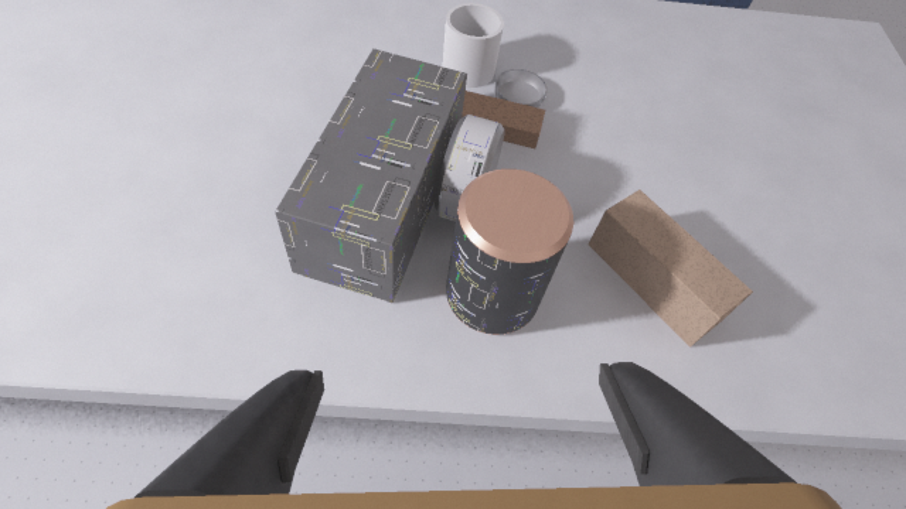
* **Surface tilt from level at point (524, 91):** 1°
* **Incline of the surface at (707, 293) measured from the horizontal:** 1°
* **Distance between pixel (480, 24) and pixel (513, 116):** 11.5 cm
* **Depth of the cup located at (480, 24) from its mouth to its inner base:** 5.3 cm
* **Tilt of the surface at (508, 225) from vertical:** 90°
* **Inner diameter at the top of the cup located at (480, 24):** 4.9 cm
